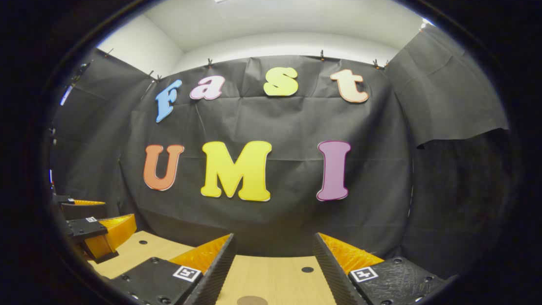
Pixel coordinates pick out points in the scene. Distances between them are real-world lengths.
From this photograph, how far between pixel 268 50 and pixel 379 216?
1372mm

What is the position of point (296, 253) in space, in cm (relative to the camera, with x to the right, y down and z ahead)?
(11.3, 52.7, 57.6)

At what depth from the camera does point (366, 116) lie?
65.8cm

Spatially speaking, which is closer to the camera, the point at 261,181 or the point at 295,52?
the point at 261,181

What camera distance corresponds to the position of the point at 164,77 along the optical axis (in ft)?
2.713

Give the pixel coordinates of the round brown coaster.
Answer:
(252, 303)

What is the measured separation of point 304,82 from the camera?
0.754 metres

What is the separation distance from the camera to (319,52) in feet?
2.884

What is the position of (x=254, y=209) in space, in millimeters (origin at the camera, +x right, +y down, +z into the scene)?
(-71, 270, 612)

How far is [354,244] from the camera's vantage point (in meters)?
0.536

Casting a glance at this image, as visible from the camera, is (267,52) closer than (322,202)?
No

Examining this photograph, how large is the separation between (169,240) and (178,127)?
689mm

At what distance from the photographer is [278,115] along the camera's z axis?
712 mm

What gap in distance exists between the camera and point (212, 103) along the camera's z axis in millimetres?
744

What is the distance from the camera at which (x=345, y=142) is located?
2.115ft

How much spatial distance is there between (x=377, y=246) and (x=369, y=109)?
0.802 meters

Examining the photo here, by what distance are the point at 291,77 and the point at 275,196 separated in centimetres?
70.3

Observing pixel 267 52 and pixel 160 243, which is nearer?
pixel 160 243
